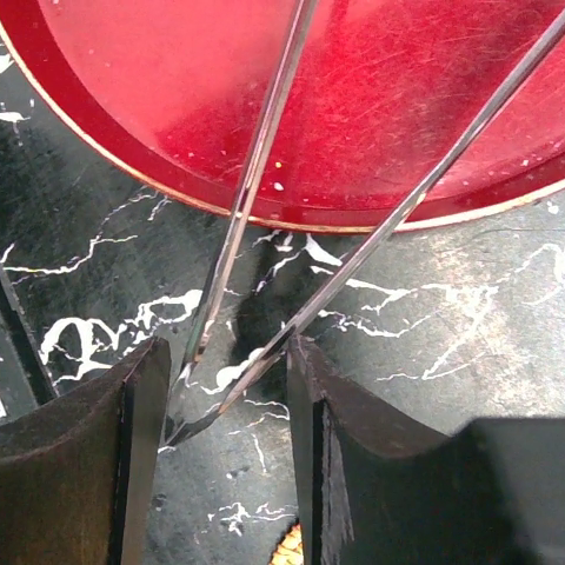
How big is the sideways gap from the hand to the red tray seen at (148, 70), and which way (m)?

0.032 m to the left.

From where this photo was taken, how far away is the red tray (m)?

That's 0.202 m.

